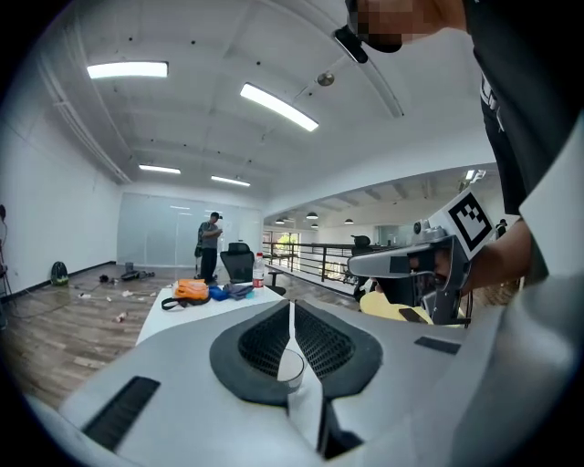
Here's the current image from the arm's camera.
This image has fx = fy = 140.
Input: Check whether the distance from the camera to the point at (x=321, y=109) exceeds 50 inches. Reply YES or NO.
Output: YES
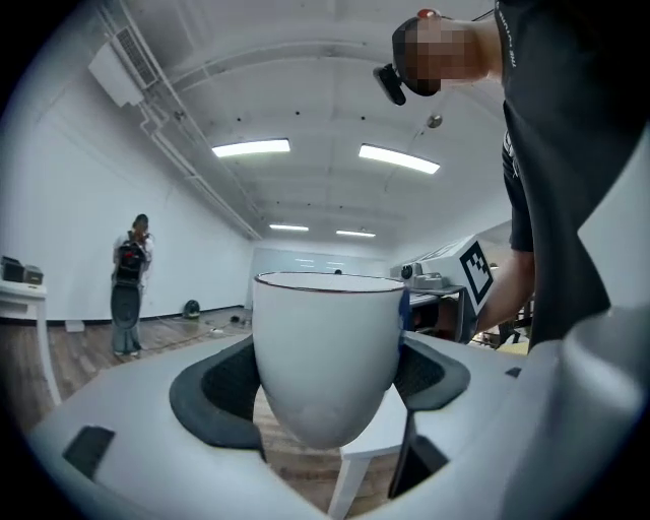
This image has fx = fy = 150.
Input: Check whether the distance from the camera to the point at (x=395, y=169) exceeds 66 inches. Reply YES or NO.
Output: YES
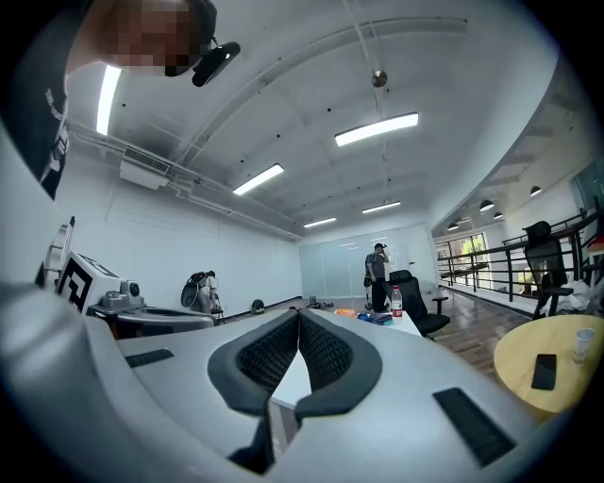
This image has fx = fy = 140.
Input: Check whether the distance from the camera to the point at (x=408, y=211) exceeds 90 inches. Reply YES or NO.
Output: YES
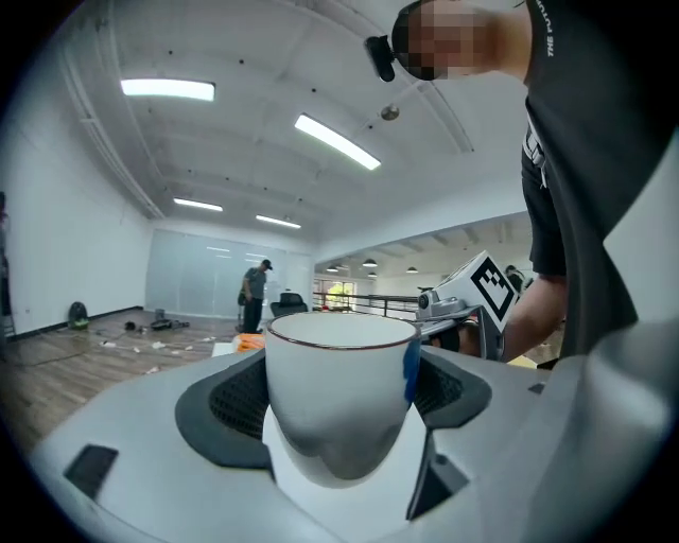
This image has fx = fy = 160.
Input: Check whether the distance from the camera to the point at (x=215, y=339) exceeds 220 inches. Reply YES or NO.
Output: NO
